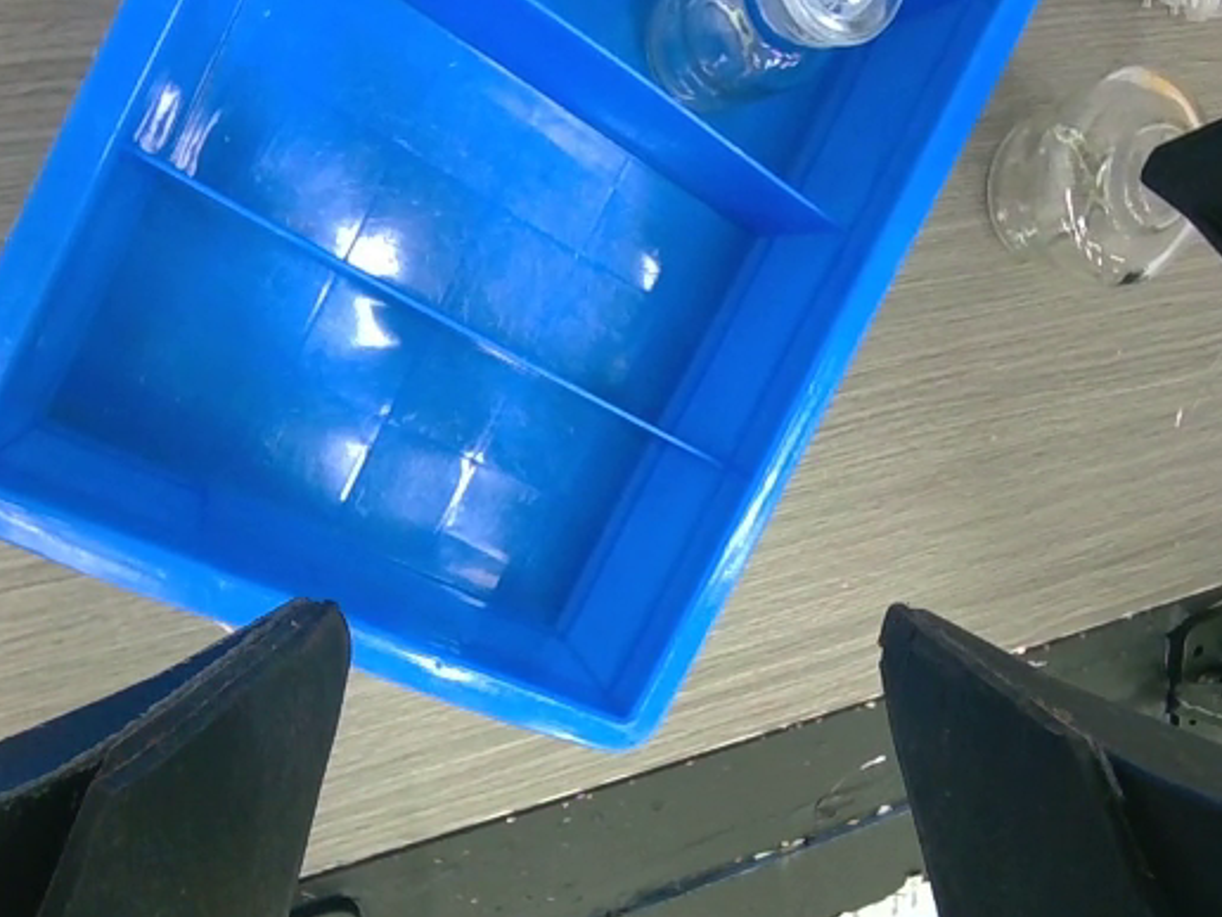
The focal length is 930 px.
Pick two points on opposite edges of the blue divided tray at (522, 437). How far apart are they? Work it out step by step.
True span ≈ 19.6 cm
Opposite edges: (113, 32), (837, 383)
Span in pixels = √((837 - 113)² + (383 - 32)²) = 805 px
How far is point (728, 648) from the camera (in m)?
0.382
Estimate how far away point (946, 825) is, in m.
0.120
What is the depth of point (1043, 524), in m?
0.428
